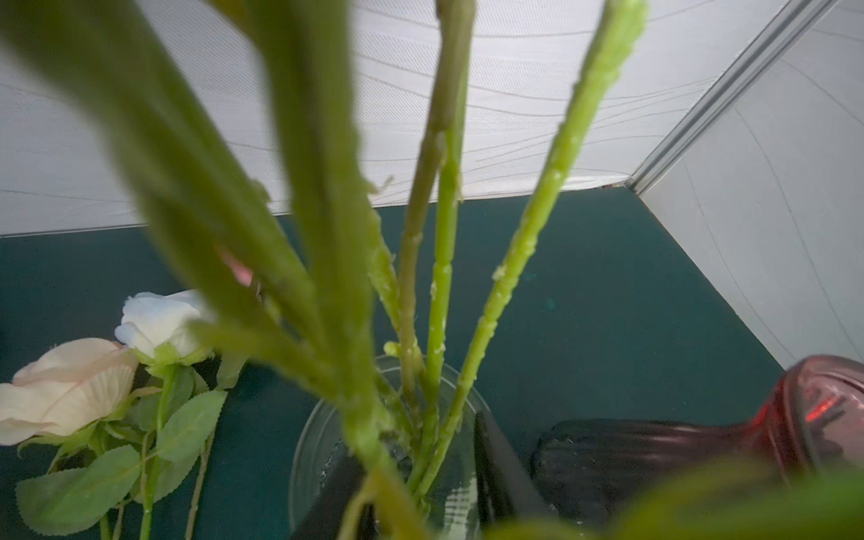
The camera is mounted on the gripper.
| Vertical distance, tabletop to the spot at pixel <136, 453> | 19mm |
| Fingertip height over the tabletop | 199mm |
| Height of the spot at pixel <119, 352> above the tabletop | 34mm |
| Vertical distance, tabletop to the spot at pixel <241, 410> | 0mm |
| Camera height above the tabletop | 303mm |
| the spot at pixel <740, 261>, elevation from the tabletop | 32mm |
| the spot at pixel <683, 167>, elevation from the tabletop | 64mm |
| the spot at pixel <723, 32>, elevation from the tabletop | 226mm |
